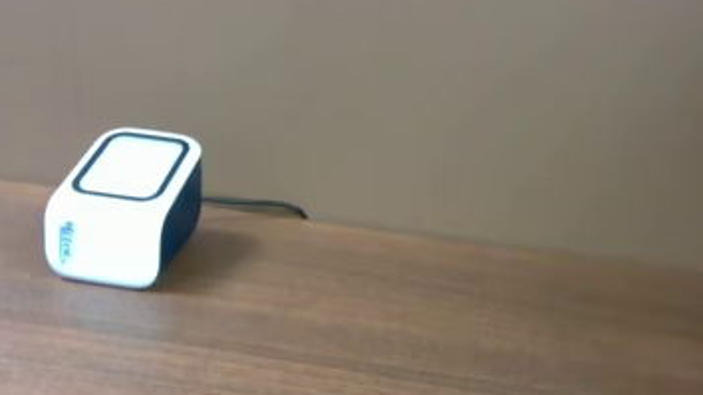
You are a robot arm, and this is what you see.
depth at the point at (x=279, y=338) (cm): 44.9
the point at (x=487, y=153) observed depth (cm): 59.6
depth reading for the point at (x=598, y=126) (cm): 57.0
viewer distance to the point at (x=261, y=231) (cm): 61.3
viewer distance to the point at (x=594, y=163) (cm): 58.2
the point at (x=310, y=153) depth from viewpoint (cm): 62.5
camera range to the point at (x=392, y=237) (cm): 62.0
